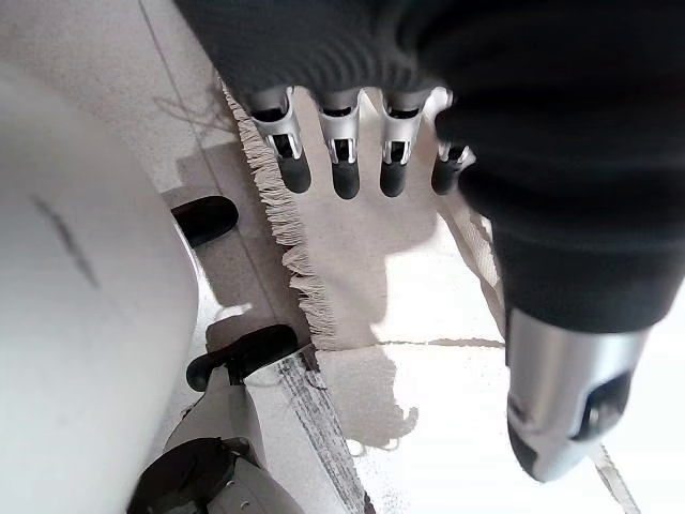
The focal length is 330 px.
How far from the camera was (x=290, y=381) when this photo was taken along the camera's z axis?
0.677 m

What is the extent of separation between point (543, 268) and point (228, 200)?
0.646 m

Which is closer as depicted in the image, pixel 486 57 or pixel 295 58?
pixel 486 57

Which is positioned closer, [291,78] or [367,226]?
[291,78]

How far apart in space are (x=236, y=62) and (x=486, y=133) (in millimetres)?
61

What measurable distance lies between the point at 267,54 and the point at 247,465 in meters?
0.308

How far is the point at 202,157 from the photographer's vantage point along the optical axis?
65.5 centimetres

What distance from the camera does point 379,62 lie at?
72 mm

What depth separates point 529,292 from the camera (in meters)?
0.073

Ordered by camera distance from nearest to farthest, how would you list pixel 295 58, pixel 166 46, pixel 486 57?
pixel 486 57 < pixel 295 58 < pixel 166 46

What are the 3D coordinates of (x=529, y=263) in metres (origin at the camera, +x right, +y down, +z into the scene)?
(0.037, -0.003, 0.069)

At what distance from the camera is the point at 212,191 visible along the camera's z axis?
66.6cm

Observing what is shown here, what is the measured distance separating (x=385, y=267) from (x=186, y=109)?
0.547m

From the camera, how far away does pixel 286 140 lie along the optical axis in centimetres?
14.2

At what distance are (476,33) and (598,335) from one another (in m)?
0.060

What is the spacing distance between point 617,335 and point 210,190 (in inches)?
27.88

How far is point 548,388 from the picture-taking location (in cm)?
7.9

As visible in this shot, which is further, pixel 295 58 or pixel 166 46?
pixel 166 46

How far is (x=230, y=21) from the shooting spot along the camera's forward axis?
0.227ft

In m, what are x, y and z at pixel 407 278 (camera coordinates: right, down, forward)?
(0.059, 0.003, 0.346)

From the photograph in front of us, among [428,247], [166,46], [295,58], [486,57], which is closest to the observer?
[486,57]

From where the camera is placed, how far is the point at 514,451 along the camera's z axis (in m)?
0.097

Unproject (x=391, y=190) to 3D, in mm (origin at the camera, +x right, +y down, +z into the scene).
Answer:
(26, -54, 210)
